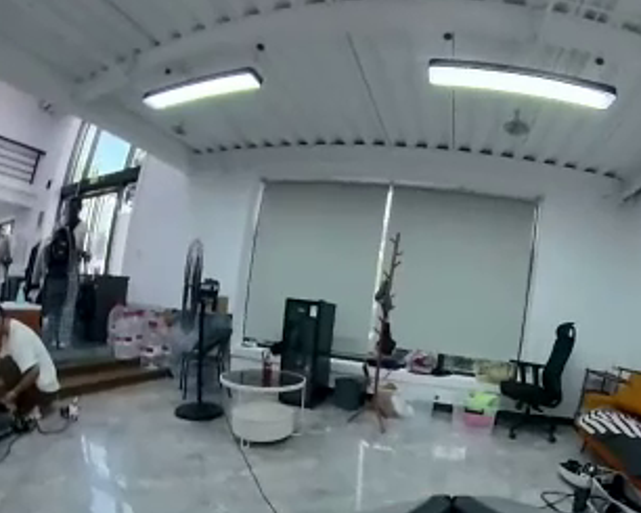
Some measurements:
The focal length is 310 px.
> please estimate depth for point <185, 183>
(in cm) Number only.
473.2
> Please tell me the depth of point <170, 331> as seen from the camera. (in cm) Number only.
386.2
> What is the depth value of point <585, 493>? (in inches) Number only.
36.8
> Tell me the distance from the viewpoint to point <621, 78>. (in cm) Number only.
154.5
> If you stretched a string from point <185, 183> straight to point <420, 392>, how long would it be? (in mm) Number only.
4163
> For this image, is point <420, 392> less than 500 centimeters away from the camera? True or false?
True
